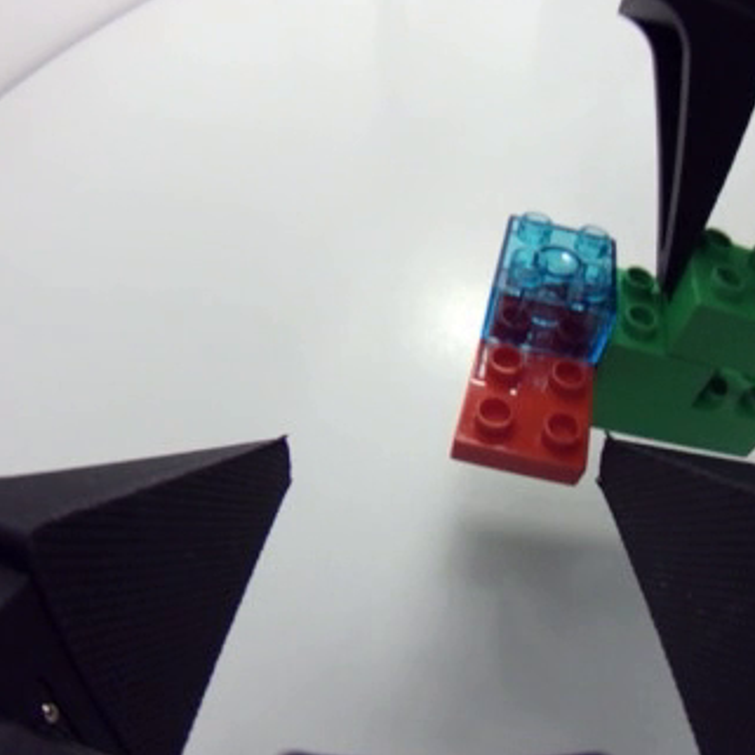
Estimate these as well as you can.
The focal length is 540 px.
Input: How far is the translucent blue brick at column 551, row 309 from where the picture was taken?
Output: 0.126 m
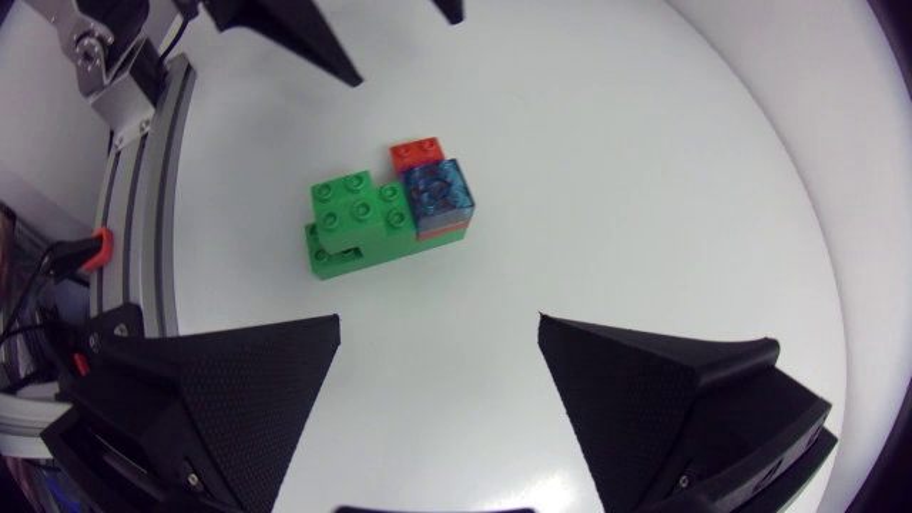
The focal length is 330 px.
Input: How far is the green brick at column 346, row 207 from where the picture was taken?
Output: 0.150 m
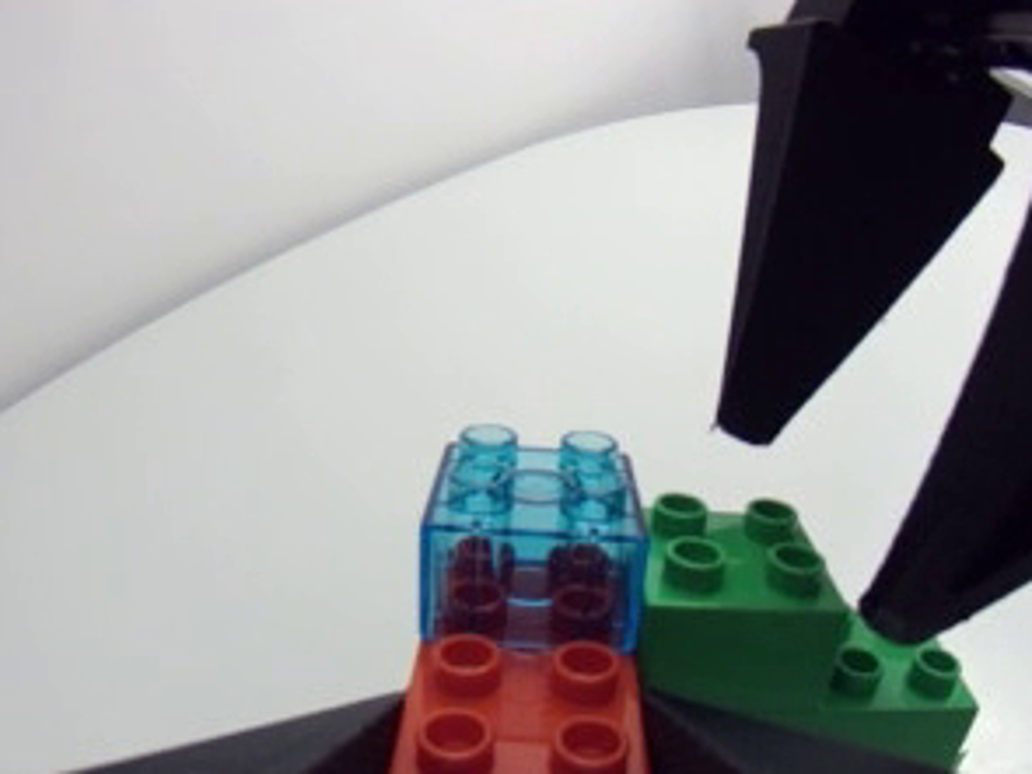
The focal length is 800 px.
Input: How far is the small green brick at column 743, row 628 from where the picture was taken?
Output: 0.110 m
